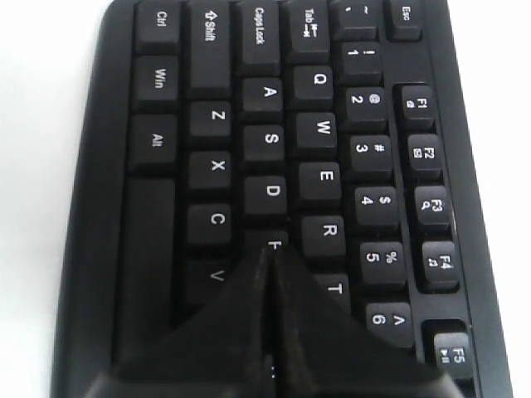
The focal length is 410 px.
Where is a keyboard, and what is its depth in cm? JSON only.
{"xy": [299, 123], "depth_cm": 14.6}
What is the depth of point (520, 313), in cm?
15.6
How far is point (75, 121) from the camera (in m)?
0.162
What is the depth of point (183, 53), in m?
0.154
